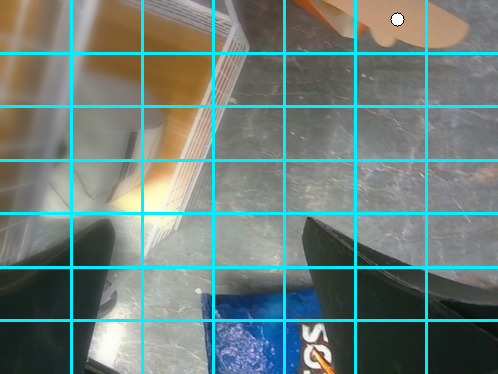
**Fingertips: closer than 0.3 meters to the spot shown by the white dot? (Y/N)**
Y.

